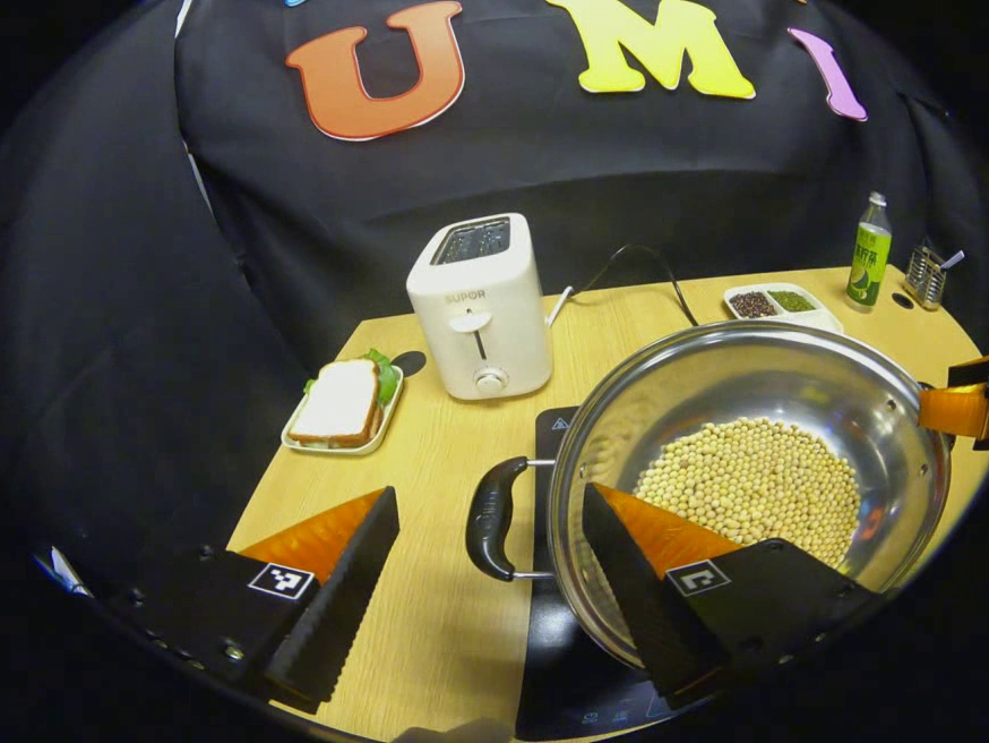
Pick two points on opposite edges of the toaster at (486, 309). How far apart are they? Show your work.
Real size ≈ 10.8 cm
Opposite edges: (421, 323), (543, 298)
Apparent size = √((543 − 421)² + (323 − 298)²) = 125 px
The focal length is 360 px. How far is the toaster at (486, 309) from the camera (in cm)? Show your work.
Depth = focal length × real size / apparent size = 360 × 10.8 / 125 = 31.1 cm
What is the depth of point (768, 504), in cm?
15.5
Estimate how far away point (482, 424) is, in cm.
34.1
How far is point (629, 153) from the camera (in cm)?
44.7
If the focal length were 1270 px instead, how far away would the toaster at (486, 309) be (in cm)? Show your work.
Depth = focal length × real size / apparent size = 1270 × 10.8 / 125 = 109.7 cm
